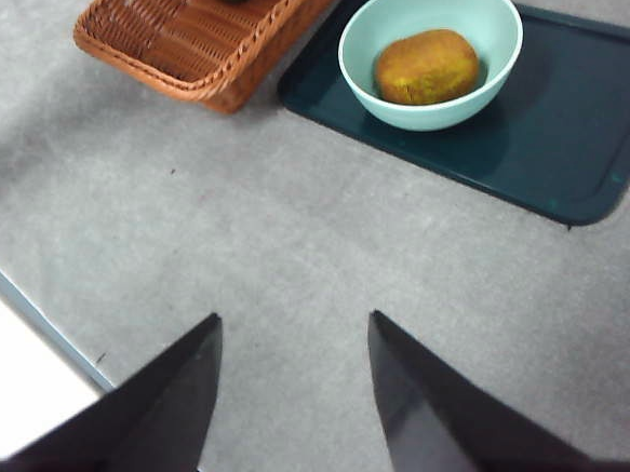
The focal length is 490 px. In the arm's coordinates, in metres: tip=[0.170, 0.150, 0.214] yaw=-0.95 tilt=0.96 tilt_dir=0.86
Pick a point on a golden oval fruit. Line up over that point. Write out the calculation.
Golden oval fruit: pixel (427, 67)
Spot straight below the gripper: (396, 431)
Gap right in the image ≈ 0.051 m
Gap up in the image ≈ 0.222 m
Image right, in the arm's axes = (cos(yaw), sin(yaw)) = (cos(-0.95), sin(-0.95)) = (0.582, -0.813)
Image up, in the arm's axes = (-sin(yaw), cos(yaw)) = (0.813, 0.582)
Move = gap right * image right + gap up * image up = 0.051 * (0.582, -0.813) + 0.222 * (0.813, 0.582) = (0.210, 0.088) m
Goal = tip + move = (0.170, 0.150) + (0.210, 0.088) = (0.380, 0.238) m
Distance to move = sqrt(0.210^2 + 0.088^2) = 0.228 m
Lined up before moving (within 0.02 m)? 0.228 >= 0.02, so no
